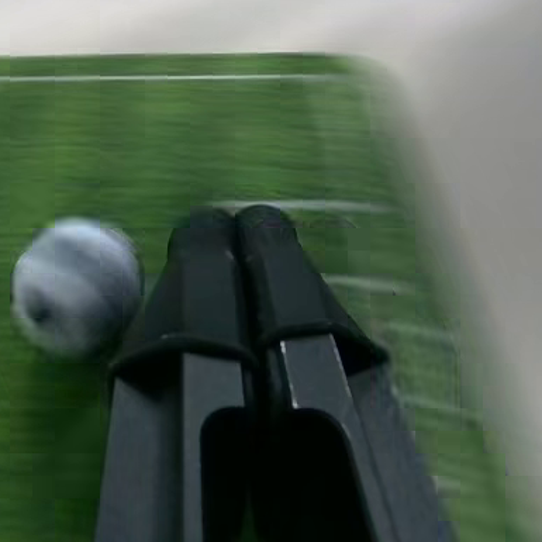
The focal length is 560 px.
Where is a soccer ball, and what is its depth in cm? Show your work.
Pixel: (76, 286)
Endpoints: (26, 337), (126, 236)
Apparent size = sqrt((126 - 26)**2 + (337 - 236)**2) = 142 px
True size ~ 2.5 cm
Depth = focal length * true size / apparent size = 560 * 2.5 / 142 = 9.9 cm
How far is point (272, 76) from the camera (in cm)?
15.8
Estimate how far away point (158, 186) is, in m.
0.130
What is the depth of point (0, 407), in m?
0.097
